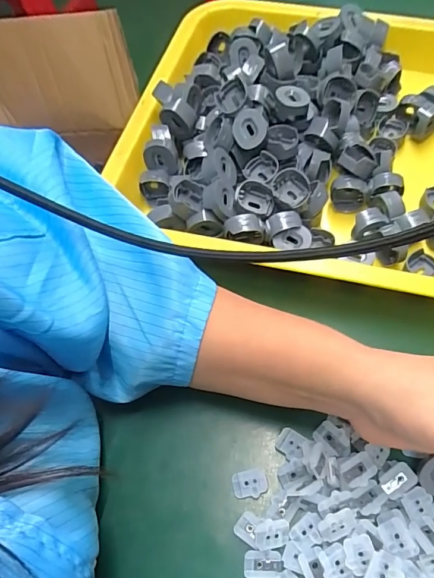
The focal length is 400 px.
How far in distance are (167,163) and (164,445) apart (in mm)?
224

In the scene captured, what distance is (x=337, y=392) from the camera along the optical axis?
19.8 centimetres

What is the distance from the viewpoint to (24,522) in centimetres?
16.4

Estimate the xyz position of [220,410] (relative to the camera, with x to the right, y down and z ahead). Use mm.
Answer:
(3, 84, 265)

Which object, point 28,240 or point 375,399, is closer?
point 375,399

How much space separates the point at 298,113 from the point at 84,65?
80.4 centimetres

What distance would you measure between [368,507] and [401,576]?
0.127ft

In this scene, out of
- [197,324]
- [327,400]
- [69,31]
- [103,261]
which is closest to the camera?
[327,400]

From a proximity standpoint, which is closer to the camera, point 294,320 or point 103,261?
point 294,320

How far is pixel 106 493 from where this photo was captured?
240mm

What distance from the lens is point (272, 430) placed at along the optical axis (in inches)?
9.80

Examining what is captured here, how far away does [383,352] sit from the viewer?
0.651 ft

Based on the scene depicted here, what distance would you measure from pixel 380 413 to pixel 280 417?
0.085 metres

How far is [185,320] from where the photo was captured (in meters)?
0.230

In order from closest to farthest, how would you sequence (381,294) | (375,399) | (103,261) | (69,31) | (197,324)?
(375,399), (197,324), (103,261), (381,294), (69,31)

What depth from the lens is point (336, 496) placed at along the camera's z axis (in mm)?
203

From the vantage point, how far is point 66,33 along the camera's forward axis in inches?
38.70

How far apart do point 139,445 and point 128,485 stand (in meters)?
0.026

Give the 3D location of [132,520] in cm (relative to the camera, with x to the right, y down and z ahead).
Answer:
(-5.3, 14.4, 23.0)

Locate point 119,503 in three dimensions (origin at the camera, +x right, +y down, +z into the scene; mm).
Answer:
(-61, 135, 236)

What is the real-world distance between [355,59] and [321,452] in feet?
1.149

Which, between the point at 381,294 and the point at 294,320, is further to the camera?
the point at 381,294

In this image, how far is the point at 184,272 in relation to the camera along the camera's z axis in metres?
0.241
